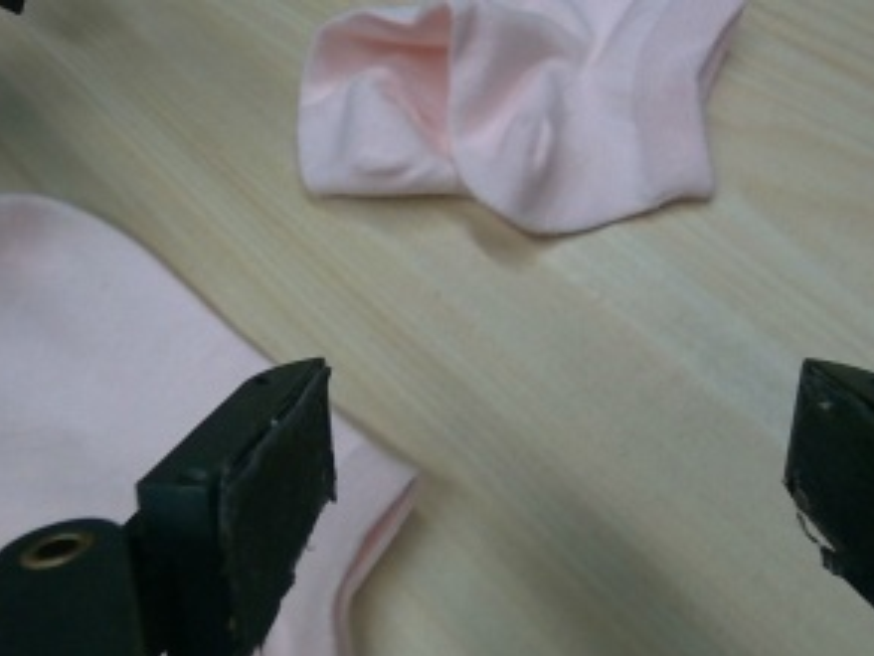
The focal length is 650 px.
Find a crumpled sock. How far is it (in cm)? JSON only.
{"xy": [529, 102], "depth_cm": 17.6}
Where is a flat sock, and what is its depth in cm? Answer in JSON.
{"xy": [34, 344], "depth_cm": 18.1}
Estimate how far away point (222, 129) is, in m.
0.203
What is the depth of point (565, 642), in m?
0.140
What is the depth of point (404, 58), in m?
0.185
